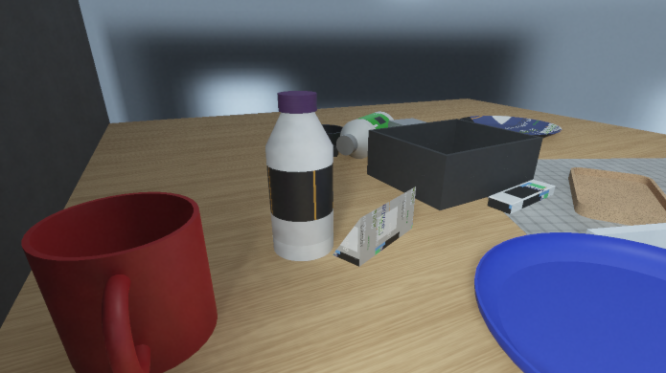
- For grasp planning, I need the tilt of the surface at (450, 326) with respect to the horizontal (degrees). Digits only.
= 0
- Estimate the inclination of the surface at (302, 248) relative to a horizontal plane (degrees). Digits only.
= 89
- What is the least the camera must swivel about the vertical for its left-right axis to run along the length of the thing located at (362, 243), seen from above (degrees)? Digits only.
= 50
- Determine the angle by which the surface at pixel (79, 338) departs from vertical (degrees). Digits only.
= 0
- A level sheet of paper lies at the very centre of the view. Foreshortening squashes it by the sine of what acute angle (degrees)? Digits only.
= 21
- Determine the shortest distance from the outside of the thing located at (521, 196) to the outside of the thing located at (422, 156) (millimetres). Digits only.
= 8
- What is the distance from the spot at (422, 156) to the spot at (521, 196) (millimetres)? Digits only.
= 121
